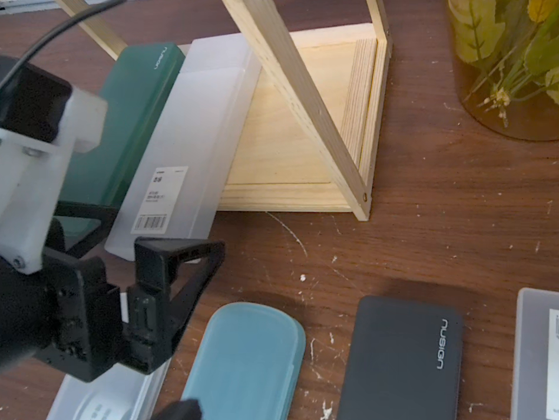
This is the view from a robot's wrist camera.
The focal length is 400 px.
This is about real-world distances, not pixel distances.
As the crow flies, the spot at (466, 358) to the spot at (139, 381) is 24.0 cm.
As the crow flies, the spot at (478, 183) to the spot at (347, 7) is 25.6 cm.
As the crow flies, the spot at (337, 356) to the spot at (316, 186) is 12.3 cm.
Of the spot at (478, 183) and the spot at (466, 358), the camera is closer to the spot at (466, 358).
